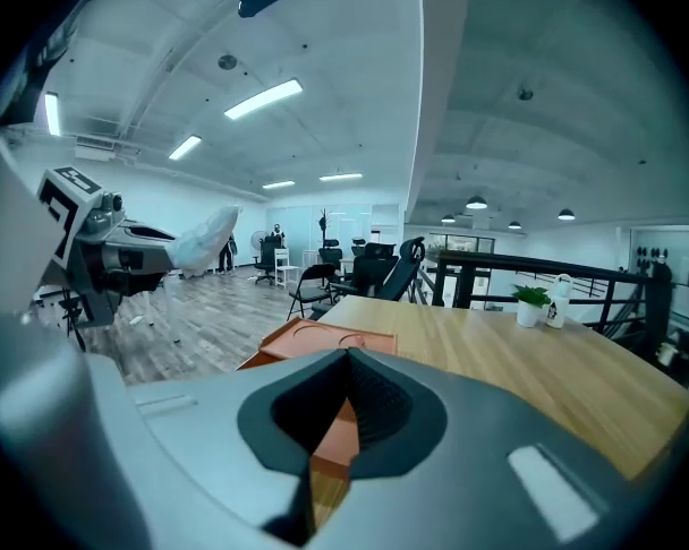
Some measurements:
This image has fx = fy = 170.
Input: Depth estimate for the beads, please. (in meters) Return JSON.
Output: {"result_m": null}
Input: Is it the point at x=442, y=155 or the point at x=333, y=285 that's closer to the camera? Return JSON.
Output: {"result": "point at x=333, y=285"}
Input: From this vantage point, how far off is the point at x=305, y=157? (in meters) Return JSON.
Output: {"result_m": 4.44}
